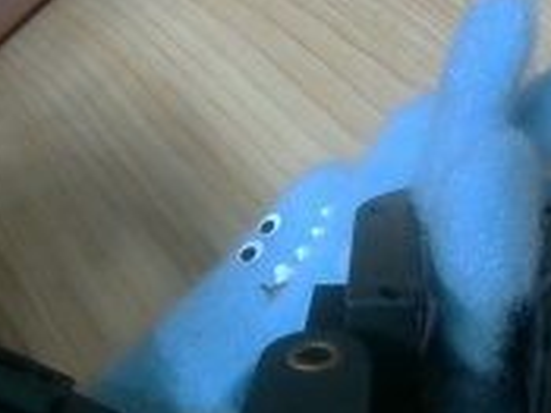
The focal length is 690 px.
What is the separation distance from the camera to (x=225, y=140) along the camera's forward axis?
0.633 ft

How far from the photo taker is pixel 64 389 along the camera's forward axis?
92mm

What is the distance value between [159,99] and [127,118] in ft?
0.04

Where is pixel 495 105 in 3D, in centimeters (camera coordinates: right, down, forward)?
(3.0, -1.4, 8.9)

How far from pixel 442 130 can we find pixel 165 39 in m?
0.15

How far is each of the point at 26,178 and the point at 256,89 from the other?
81mm

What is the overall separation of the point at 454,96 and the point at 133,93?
0.15 m

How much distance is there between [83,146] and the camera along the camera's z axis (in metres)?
0.22

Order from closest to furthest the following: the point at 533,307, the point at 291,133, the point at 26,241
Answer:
1. the point at 533,307
2. the point at 291,133
3. the point at 26,241

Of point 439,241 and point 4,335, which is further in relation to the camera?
point 4,335

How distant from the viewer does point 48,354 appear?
18.7 cm

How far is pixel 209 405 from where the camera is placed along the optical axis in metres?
0.10

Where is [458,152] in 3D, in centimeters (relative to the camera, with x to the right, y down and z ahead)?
(2.5, -0.7, 8.9)

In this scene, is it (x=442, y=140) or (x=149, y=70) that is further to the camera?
(x=149, y=70)

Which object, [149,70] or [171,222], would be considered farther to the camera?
[149,70]

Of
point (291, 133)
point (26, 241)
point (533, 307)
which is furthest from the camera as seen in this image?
point (26, 241)

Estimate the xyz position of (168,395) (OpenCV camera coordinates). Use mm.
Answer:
(-14, 26, 98)

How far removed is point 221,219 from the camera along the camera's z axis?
7.07 inches

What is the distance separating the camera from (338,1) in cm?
19.8

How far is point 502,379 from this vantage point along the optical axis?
0.08 metres

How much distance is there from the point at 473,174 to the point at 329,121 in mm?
95

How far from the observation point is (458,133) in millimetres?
90
